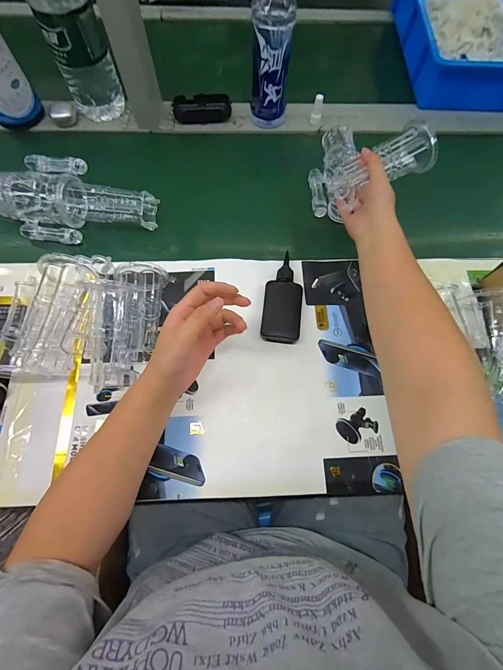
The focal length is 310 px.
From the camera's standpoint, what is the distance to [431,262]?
1.664 ft

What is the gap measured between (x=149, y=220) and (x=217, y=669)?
0.544 meters

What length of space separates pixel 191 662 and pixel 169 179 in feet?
2.495

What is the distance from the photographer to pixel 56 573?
0.293 meters

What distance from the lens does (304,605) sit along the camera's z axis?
10.22 inches

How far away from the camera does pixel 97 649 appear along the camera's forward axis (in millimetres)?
235

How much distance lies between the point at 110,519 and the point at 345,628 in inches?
9.39

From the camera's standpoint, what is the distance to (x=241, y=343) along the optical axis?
44.1cm

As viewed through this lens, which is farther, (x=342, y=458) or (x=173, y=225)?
(x=173, y=225)

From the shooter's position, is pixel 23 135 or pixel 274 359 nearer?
pixel 274 359

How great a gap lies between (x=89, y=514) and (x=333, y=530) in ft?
1.214

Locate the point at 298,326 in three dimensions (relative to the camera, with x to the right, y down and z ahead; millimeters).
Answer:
(67, -12, 446)

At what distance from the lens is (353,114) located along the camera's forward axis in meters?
0.639

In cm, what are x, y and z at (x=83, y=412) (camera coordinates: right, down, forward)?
(-21.9, 10.1, 40.9)

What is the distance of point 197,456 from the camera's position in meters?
0.395

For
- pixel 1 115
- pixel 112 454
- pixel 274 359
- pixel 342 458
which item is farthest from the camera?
pixel 1 115

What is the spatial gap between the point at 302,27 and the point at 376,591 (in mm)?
1019

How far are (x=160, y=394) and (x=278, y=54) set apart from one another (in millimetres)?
563

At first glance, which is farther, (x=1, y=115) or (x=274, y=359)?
(x=1, y=115)

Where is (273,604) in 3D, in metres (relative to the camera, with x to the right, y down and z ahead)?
(0.018, 0.225, 0.258)

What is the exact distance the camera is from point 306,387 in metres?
0.431

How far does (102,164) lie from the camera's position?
0.644 m

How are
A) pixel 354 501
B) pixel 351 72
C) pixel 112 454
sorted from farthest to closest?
pixel 351 72 > pixel 354 501 > pixel 112 454
